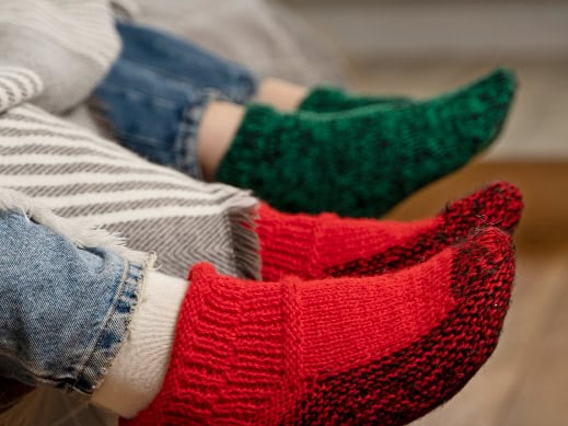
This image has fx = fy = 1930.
Input: I need to know if the red knitted sock at 316,364 is closer than 30 inches to the camera. True or false?
Output: false
Input: I need to know if the cream sock cuff at 143,348 is closer than 30 inches to the camera. True or false?
Output: false
Input: I need to know if the surface at 223,358 is closer than 30 inches to the camera. True or false?
Output: false
Input: I need to know if the green knitted sock at 362,150 is closer than 100 inches to the camera. True or false?
Output: true
Input: I need to know if the surface at 398,289 is closer than 60 inches to the camera. True or false?
Output: true
Input: I need to know if the surface at 389,303 is closer than 100 inches to the camera. True or false?
Output: true
